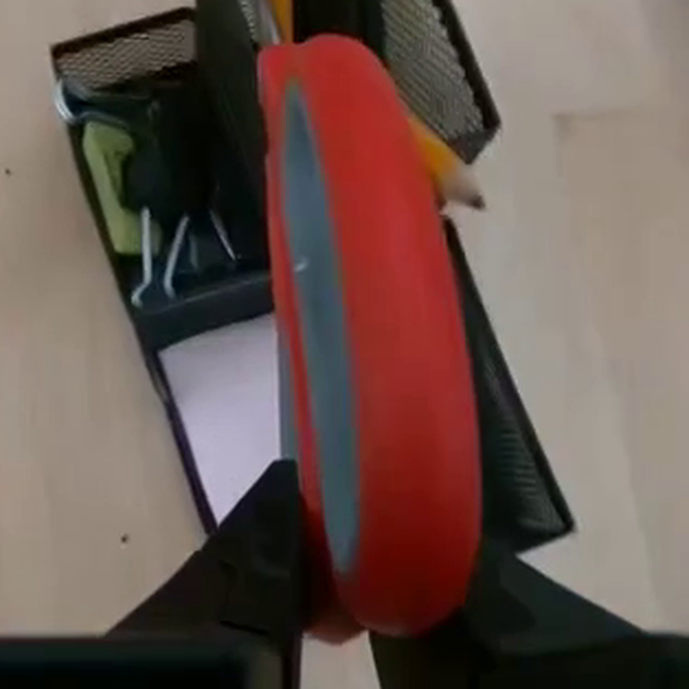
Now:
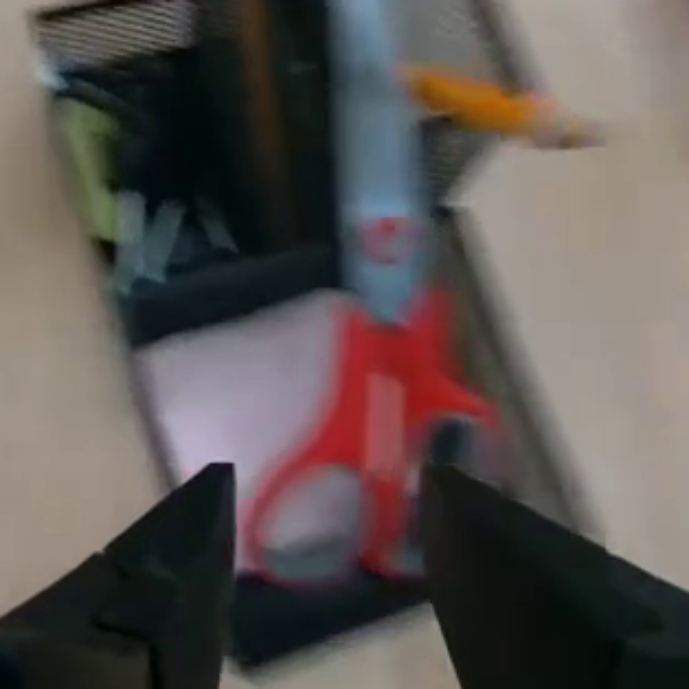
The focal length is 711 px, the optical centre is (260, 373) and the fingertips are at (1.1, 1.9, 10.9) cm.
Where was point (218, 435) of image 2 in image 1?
[234, 426]
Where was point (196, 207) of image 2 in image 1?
[208, 221]
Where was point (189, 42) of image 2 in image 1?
[193, 57]
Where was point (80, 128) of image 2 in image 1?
[98, 149]
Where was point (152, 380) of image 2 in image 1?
[172, 380]
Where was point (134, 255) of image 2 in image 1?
[148, 272]
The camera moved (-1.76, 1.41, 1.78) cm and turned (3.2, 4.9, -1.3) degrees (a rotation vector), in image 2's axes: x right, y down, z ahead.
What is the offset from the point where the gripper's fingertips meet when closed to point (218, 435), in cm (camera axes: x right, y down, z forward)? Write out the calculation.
In image 1: (234, 426)
Lens distortion: small
Without the rotation = (234, 426) rotated by (-3.2, -4.9, 1.3) degrees = (171, 465)
Shift in x = 171 - 218 = -47 px
Pixels from centre = 171 - 260 = -89 px
Depth = (focal length * move right - pixels from centre * move ahead) / shift = (711 * (-1.76) - (-89) * 1.78) / (-47) = (-1251.36 - (-158.42)) / (-47) = -1092.94 / (-47) = 23.3 cm
Right of the camera = (x - centre x) * depth / focal length = (218 - 260) * 23.3 / 711 = -1.4 cm
Down from the camera = (y - centre y) * depth / focal length = (435 - 373) * 23.3 / 711 = 2.0 cm
Offset = (right, down, depth) - fingertips = (-1.4, 2.0, 23.3) - (1.1, 1.9, 10.9) = (-2.5, 0.1, 12.4) cm
Is that point where the fingertips would close? no
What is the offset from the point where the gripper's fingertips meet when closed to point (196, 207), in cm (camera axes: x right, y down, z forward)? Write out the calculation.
In image 1: (208, 221)
Lens distortion: small
Without the rotation = (208, 221) rotated by (-3.2, -4.9, 1.3) degrees = (150, 259)
Shift in y = 259 - 207 = 52 px
Pixels from centre = 259 - 373 = -114 px
Depth = (focal length * move down - pixels from centre * move ahead) / shift = (711 * 1.41 - (-114) * 1.78) / 52 = (1002.51 - (-202.92)) / 52 = 1205.43 / 52 = 23.2 cm
Right of the camera = (x - centre x) * depth / focal length = (196 - 260) * 23.2 / 711 = -2.1 cm
Down from the camera = (y - centre y) * depth / focal length = (207 - 373) * 23.2 / 711 = -5.4 cm
Offset = (right, down, depth) - fingertips = (-2.1, -5.4, 23.2) - (1.1, 1.9, 10.9) = (-3.2, -7.3, 12.3) cm
Is that point where the fingertips would close? no
